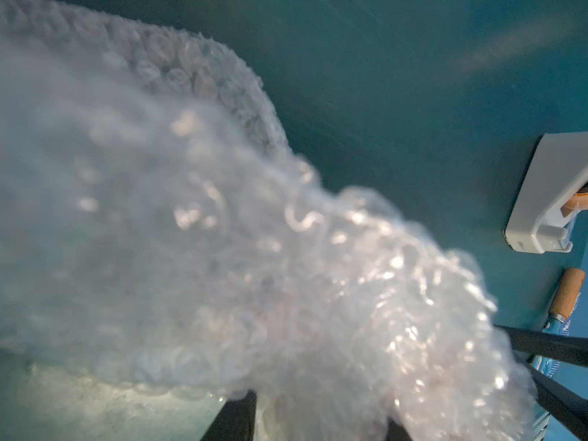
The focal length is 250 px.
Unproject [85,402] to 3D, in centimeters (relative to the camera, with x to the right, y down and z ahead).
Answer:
(-8.5, 7.0, 10.3)

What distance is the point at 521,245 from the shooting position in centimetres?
23.8

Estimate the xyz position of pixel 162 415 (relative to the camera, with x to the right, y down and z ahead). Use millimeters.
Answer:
(-62, 86, 117)

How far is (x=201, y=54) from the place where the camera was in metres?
0.101

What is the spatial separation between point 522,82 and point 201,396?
329 millimetres

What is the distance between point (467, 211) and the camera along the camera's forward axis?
0.676 ft

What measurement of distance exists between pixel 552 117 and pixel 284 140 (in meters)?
0.315

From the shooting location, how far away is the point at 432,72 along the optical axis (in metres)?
0.161

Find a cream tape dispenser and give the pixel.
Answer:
(553, 190)

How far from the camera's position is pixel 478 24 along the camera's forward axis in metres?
0.174

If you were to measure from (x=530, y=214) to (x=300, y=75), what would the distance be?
258 millimetres

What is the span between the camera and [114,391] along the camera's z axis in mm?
107

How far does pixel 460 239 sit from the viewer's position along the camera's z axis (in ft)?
0.681

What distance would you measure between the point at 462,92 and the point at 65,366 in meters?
0.268

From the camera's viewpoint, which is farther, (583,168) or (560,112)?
(560,112)

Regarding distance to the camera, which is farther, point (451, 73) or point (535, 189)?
point (535, 189)

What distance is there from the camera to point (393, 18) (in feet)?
0.461

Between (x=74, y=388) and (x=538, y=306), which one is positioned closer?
(x=74, y=388)
